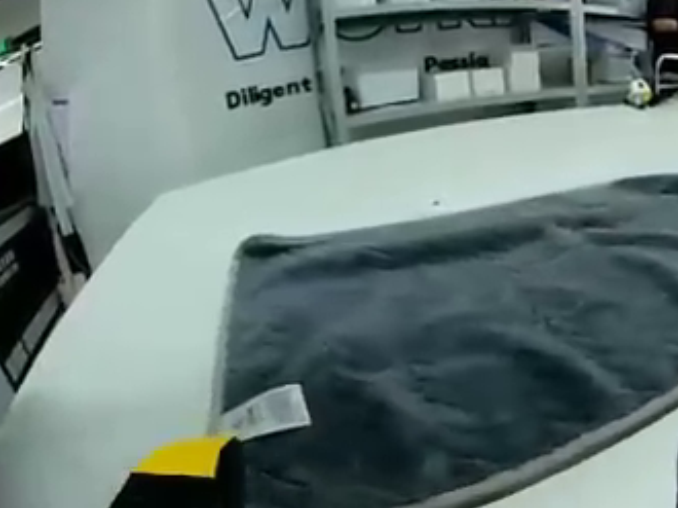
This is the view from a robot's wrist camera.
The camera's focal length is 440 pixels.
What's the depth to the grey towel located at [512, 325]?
Around 0.253 metres.

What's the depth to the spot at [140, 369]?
Around 0.319 metres.

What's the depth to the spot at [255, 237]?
Around 0.453 metres.

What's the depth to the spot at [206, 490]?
Around 0.088 metres.

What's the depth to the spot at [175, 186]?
Around 2.578 metres.

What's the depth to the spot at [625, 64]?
Around 2.506 metres.

